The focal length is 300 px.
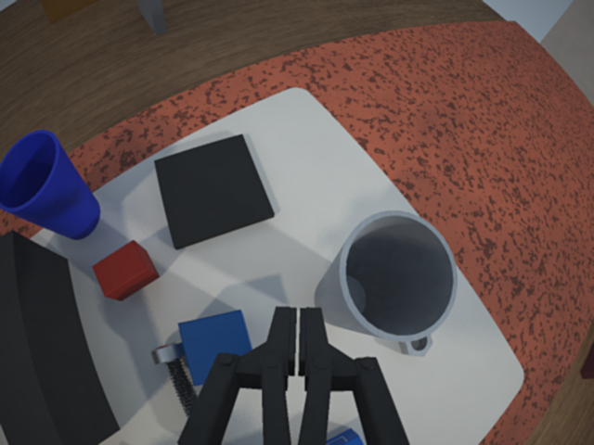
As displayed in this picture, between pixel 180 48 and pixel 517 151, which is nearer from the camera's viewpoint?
pixel 517 151

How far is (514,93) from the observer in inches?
16.25

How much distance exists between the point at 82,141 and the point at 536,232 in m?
1.682

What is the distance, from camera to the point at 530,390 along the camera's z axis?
0.227 metres

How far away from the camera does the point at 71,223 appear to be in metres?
0.192

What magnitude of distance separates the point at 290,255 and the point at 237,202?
0.064m

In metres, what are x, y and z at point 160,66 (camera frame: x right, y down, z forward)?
(-0.771, -0.881, 1.396)

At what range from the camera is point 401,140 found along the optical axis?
0.314m

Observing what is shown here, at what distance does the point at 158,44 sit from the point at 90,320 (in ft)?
6.104

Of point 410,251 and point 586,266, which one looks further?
point 586,266

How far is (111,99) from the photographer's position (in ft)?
4.191

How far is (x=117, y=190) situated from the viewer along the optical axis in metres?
0.246

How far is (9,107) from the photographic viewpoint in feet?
3.878

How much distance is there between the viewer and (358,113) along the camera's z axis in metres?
0.318

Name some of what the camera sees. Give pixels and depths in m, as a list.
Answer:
- block (213, 341): 0.176 m
- cup (390, 279): 0.203 m
- bolt (177, 373): 0.185 m
- tile (211, 191): 0.250 m
- nut (420, 347): 0.229 m

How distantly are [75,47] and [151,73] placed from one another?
2.732ft

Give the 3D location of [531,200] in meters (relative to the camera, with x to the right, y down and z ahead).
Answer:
(0.322, -0.030, 0.320)

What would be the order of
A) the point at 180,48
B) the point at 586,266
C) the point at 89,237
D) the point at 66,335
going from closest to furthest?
the point at 66,335 → the point at 89,237 → the point at 586,266 → the point at 180,48
